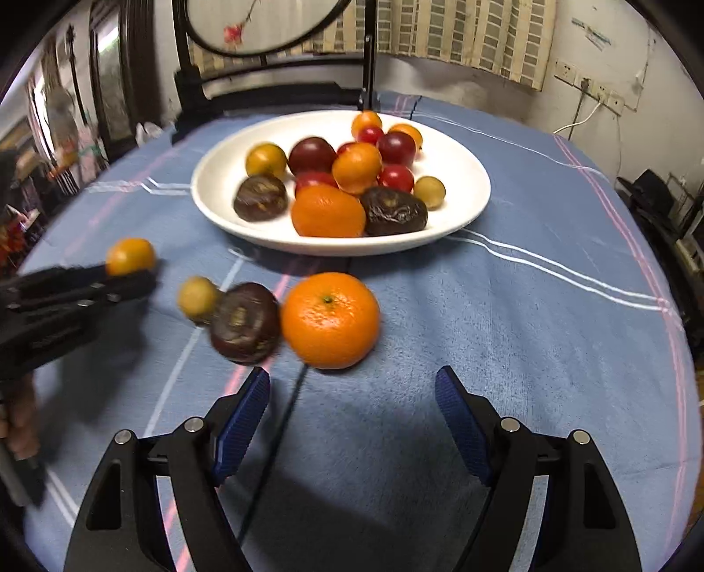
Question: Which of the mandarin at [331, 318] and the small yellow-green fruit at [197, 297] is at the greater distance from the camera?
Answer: The small yellow-green fruit

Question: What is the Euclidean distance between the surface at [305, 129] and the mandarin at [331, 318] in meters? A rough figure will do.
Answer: 0.27 m

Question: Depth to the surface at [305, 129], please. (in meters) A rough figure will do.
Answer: 0.27 m

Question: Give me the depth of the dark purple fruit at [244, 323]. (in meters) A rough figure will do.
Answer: 0.12 m

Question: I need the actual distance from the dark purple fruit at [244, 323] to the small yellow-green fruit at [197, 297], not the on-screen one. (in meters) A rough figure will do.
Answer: 0.04 m

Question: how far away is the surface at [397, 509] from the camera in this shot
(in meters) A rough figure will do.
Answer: 0.09 m

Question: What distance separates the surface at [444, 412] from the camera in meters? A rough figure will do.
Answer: 0.10 m

